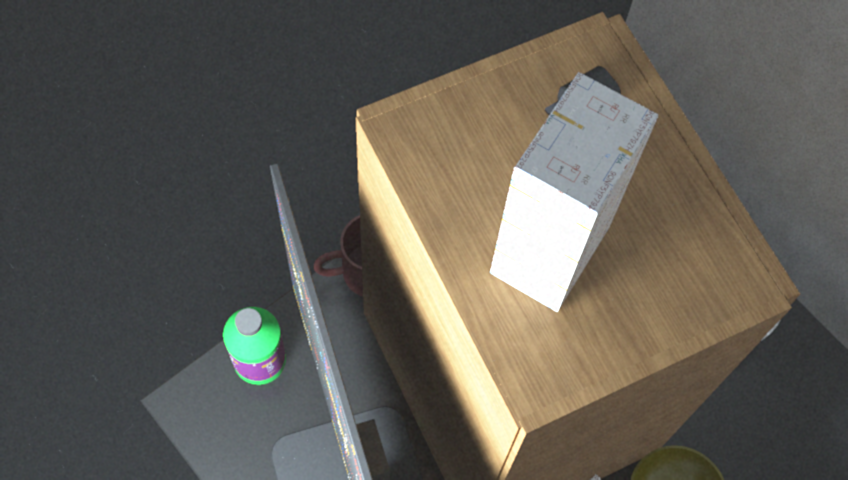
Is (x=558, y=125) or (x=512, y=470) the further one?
(x=512, y=470)

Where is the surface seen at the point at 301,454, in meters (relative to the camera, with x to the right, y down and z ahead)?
(-0.150, 0.262, 1.413)

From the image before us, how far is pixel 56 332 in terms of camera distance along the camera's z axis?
2.406 metres

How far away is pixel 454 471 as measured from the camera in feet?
4.327

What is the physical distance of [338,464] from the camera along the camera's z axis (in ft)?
4.624

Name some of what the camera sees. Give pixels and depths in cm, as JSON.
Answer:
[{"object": "box", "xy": [569, 189], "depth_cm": 79.3}]

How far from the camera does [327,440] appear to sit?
4.661ft

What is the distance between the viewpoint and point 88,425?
91.72 inches

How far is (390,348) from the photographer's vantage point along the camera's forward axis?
4.602ft

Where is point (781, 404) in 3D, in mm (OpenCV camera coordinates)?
(454, 209, 1469)

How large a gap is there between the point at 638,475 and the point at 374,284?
0.404m

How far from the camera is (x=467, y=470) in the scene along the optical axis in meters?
1.232

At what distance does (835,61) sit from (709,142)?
0.333 m

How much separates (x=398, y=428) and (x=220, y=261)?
114.3 cm

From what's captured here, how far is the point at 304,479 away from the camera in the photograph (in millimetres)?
1401

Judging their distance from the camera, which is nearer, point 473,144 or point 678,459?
point 473,144

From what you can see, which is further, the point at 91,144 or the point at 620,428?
the point at 91,144

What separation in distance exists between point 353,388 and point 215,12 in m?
1.524
